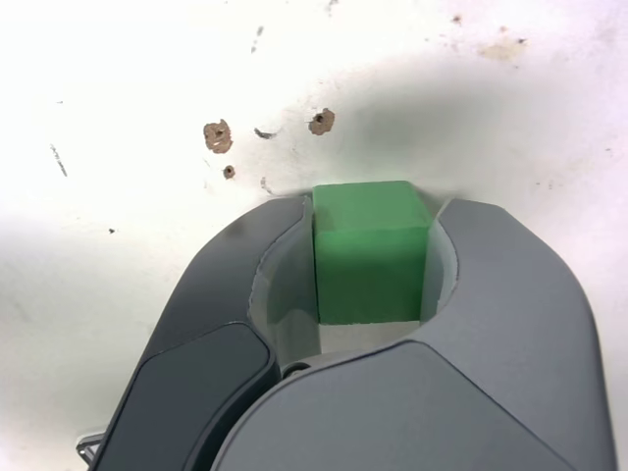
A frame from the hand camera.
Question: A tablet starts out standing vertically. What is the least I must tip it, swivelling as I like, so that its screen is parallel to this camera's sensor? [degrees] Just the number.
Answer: 61

